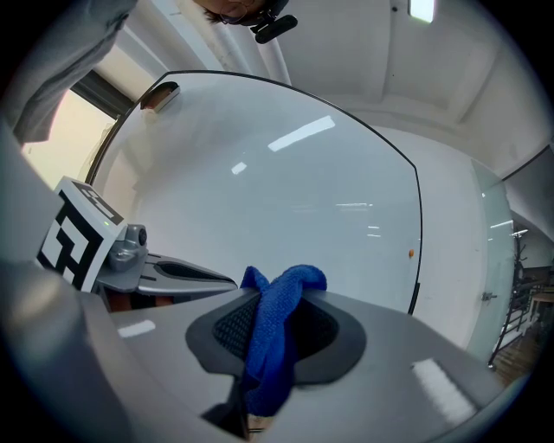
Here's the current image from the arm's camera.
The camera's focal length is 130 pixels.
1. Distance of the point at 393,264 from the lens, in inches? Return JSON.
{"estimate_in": 14.0}
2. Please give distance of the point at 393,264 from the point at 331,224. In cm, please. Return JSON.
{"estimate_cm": 30.4}
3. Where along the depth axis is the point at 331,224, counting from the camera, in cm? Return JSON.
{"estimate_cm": 33.1}
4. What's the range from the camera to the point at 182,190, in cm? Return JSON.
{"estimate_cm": 26.5}
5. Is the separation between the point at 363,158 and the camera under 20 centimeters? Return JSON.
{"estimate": false}
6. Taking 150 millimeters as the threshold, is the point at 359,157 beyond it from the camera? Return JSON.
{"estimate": true}
